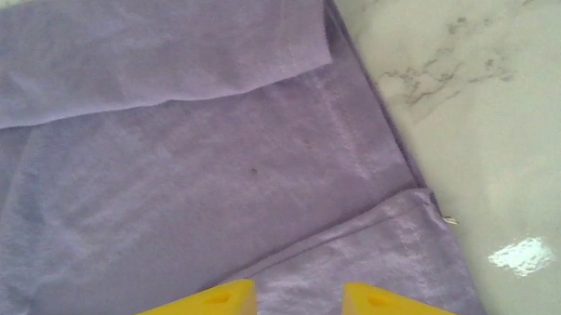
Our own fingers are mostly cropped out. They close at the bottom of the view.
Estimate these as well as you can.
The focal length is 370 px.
- Based on this wrist cam shot, is the cloth at x=135, y=207 left of where the TCP is now? True or false?
- True.
- How far forward is the cloth at x=135, y=207, measured from the fingertips along where the gripper points?
- ~101 millimeters.
